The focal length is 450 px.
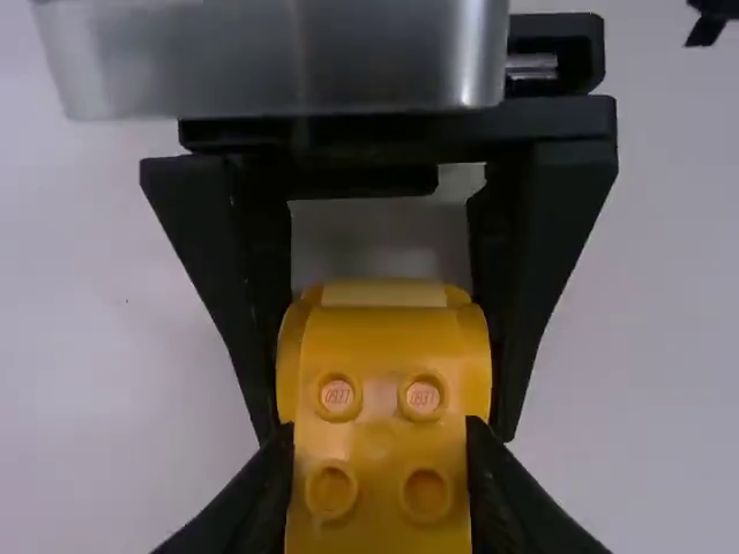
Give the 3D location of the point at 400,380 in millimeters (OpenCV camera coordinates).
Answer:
(4, 19, 87)

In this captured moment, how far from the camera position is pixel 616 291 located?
15.1 cm

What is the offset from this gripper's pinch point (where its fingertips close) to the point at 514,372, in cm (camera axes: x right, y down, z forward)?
(3.2, -1.3, 1.4)

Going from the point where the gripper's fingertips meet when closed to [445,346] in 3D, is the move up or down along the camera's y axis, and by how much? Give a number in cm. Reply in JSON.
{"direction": "up", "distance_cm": 2.1}

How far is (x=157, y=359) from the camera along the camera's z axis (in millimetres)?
145

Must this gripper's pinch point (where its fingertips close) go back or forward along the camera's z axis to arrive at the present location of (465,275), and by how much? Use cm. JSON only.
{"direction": "forward", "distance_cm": 5.9}

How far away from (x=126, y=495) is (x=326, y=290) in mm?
89

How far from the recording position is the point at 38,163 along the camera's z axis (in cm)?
17.6

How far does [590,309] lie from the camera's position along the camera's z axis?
0.487 feet

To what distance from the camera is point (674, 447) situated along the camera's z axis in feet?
0.43

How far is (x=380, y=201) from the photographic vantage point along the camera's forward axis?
16.5 cm

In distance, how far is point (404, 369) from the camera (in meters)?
0.09

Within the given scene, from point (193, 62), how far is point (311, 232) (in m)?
0.11

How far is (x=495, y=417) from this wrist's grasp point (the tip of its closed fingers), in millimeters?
35

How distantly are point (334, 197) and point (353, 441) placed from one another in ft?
0.27

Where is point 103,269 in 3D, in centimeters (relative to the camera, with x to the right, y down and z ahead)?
(-9.7, -0.4, 15.7)

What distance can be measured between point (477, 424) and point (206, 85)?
2.87 inches

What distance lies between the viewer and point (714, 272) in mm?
153

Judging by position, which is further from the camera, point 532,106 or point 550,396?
point 550,396

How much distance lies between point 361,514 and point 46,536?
106mm

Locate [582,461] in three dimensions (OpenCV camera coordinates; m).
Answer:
(0.059, 0.052, 0.130)

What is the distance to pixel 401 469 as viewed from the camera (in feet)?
0.27

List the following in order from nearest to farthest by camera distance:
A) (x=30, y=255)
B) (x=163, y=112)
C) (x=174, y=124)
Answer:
(x=163, y=112)
(x=30, y=255)
(x=174, y=124)

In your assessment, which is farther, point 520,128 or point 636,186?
point 636,186

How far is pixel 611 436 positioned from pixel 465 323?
70mm

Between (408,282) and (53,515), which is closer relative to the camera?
(408,282)

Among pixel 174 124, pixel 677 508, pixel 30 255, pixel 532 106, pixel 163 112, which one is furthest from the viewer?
pixel 174 124
